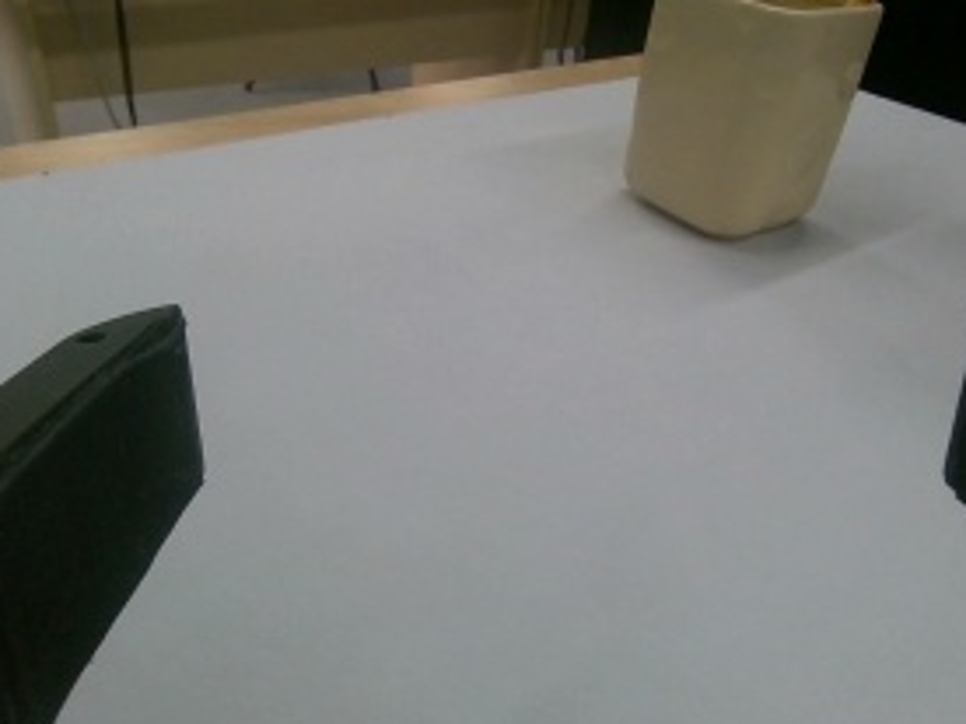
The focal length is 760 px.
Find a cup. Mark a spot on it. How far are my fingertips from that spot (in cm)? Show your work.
Where the fingertips would meet: at (561, 339), depth ≈ 11.2 cm
Cup: at (757, 36), depth ≈ 32.0 cm
Ahead = object depth - fingertip depth = 32.0 - 11.2 = 20.8 cm
Right of the fingertips ≈ 10.2 cm
Down from the fingertips ≈ -12.4 cm
Straight-line distance = sqrt(ahead^2 + right^2 + down^2) = sqrt(20.8^2 + 10.2^2 + (-12.4)^2) = 26.3 cm
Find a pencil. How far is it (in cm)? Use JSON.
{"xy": [862, 1], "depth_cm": 34.4}
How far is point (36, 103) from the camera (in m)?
1.426
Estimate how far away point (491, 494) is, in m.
0.227
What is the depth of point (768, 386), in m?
0.284
